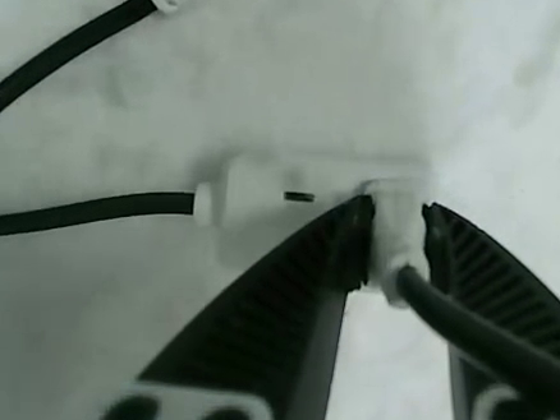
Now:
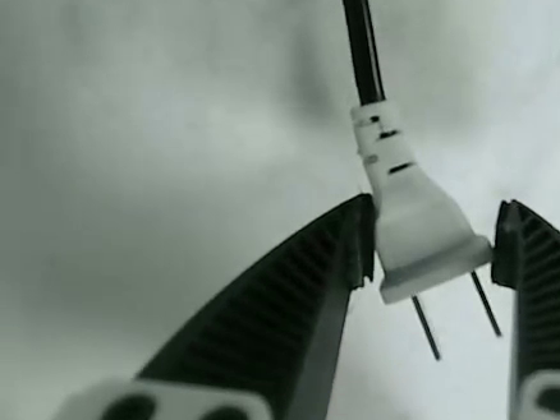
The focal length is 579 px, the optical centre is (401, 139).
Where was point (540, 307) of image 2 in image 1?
on the gripper
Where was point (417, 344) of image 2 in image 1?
out of view
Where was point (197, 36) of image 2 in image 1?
hidden
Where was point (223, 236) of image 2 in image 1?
out of view
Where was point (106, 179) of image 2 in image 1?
out of view
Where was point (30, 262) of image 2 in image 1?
out of view
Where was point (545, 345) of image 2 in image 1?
on the gripper
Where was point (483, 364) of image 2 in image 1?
out of view
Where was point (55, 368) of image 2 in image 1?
out of view
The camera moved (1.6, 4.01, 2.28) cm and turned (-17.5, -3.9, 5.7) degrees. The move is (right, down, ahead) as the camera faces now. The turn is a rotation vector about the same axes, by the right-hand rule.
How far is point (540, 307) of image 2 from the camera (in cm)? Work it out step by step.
In image 1: it moves with the camera, so can't triangulate
Depth ≈ 9.6 cm
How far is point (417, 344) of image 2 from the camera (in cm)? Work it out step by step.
In image 1: out of view, so can't triangulate
Depth ≈ 16.8 cm
